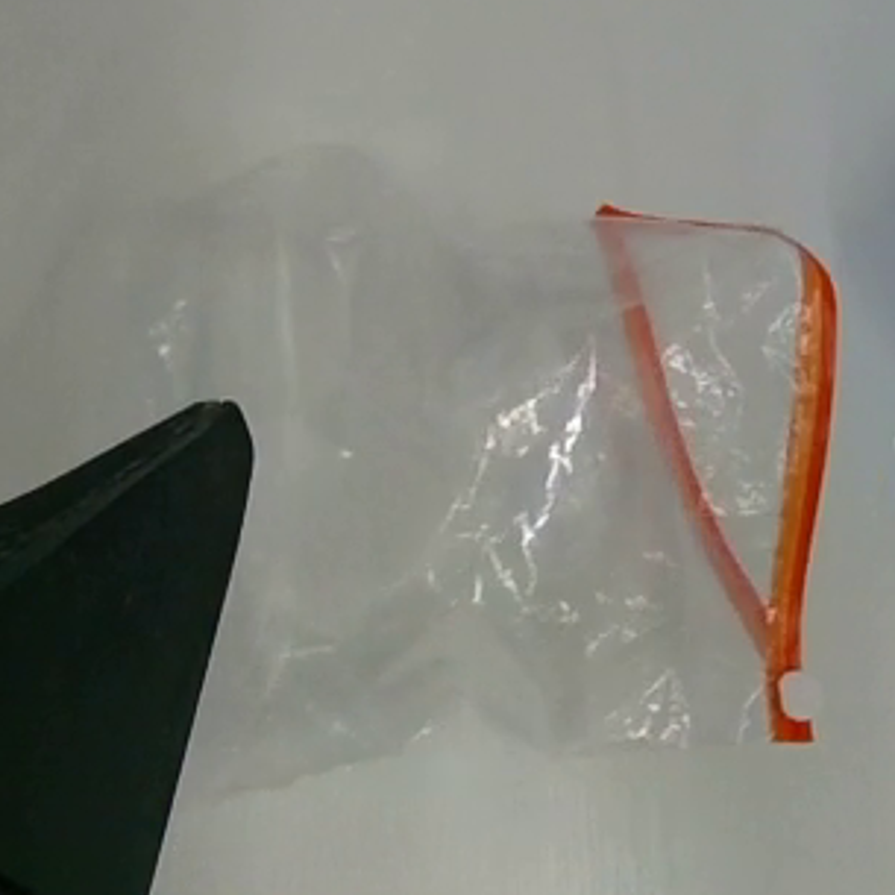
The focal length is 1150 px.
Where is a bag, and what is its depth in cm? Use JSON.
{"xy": [462, 459], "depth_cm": 47.7}
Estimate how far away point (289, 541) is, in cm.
43.9
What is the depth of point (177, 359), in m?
0.452
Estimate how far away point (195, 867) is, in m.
0.383
